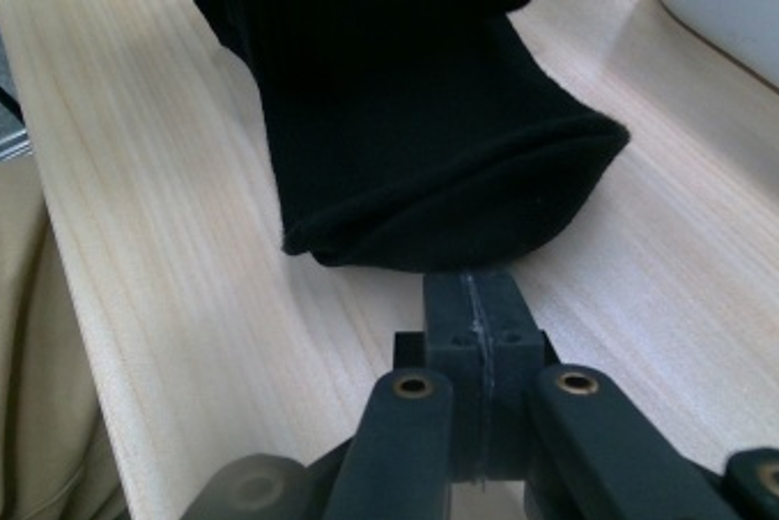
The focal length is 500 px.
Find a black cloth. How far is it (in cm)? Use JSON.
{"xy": [446, 100], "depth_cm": 12.6}
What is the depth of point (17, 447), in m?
0.217
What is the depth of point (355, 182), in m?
0.109
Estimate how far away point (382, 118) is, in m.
0.124
